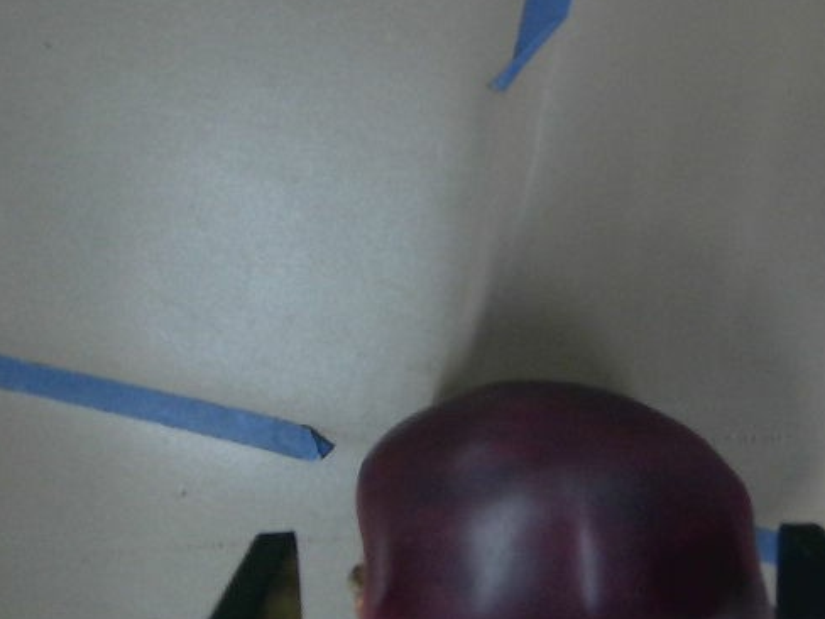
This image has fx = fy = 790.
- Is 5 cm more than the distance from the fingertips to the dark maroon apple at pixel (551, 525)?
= yes
